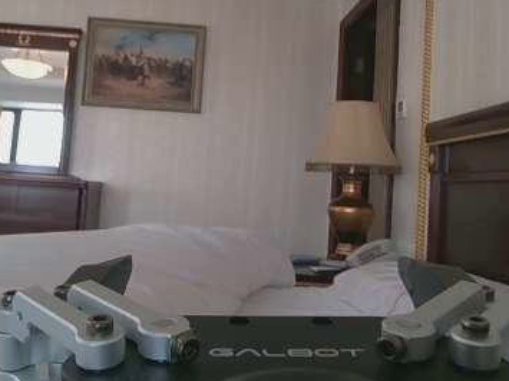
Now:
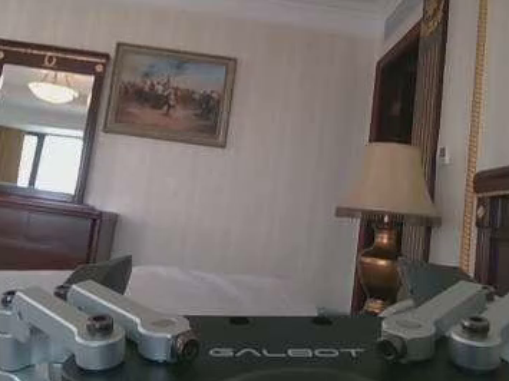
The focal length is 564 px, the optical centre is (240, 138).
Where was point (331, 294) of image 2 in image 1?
[308, 242]
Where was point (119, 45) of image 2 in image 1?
[91, 19]
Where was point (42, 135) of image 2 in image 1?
[20, 110]
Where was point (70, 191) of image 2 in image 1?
[55, 163]
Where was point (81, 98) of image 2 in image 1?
[55, 73]
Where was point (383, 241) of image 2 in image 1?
[350, 191]
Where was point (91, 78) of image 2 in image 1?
[65, 53]
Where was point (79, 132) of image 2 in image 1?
[58, 106]
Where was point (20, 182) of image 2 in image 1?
[5, 158]
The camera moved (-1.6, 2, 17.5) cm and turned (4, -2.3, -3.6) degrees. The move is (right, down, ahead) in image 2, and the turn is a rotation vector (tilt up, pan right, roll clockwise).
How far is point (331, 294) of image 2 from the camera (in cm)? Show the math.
Match in image 1: (308, 242)
Lens distortion: small
Corrected for the turn = (308, 242) rotated by (-4, 2.3, 3.6) degrees = (324, 289)
Parallax in x = 324 - 331 = -7 px, too small to triangulate
Estimated depth ~ 345.4 cm
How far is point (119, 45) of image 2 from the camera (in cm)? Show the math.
Match in image 1: (91, 19)
Lens distortion: small
Corrected for the turn = (91, 19) rotated by (-4, 2.3, 3.6) degrees = (123, 52)
Parallax in y = 52 - 45 = 7 px, too small to triangulate
Estimated depth ~ 360.9 cm
